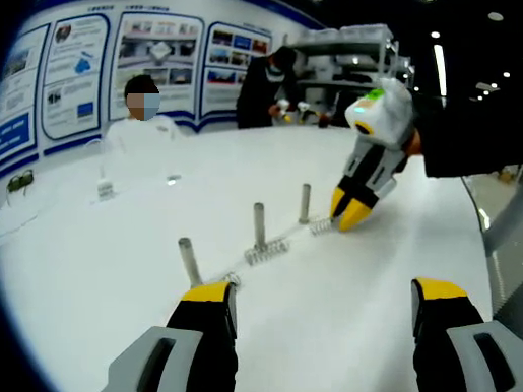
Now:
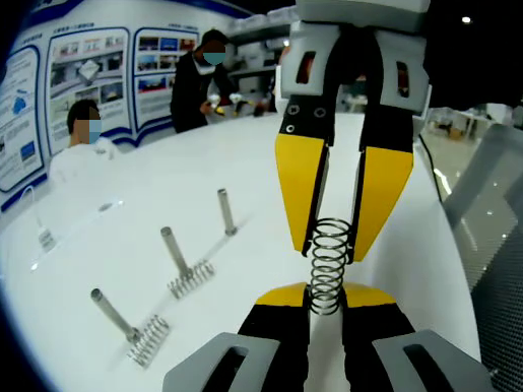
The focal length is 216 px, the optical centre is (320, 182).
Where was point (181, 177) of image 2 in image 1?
[253, 168]
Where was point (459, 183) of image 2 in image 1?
[497, 220]
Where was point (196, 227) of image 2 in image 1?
[271, 213]
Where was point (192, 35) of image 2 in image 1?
[265, 37]
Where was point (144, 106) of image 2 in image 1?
[211, 96]
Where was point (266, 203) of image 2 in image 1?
hidden
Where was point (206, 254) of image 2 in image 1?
[280, 234]
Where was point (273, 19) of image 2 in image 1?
[346, 35]
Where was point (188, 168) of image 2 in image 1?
[259, 162]
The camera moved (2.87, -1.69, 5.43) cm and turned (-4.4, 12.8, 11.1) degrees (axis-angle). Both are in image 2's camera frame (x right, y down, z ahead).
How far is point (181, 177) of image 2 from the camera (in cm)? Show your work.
Same point in image 1: (253, 168)
Lens distortion: too large to triangulate
Depth by eye ~ 41.3 cm
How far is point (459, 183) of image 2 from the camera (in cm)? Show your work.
Same point in image 1: (497, 220)
Lens distortion: too large to triangulate
Depth by eye ~ 28.7 cm
